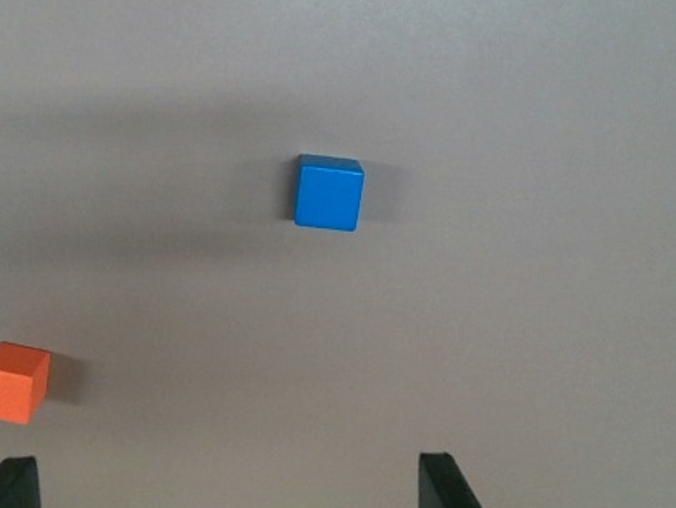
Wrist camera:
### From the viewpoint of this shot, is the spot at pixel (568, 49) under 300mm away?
no

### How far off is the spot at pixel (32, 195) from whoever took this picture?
539mm

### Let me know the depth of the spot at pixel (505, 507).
679mm

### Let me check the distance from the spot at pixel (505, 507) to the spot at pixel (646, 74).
433mm

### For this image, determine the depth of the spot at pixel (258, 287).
582mm

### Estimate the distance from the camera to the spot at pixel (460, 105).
542mm

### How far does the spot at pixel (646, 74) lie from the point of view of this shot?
544mm

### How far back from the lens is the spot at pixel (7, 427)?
612mm

